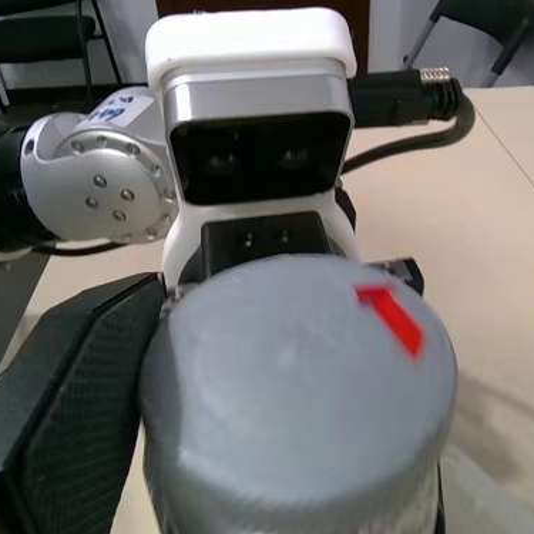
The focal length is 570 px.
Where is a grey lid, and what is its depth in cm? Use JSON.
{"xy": [289, 410], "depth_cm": 7.4}
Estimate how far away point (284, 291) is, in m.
0.091
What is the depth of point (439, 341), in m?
0.086
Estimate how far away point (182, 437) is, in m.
0.074
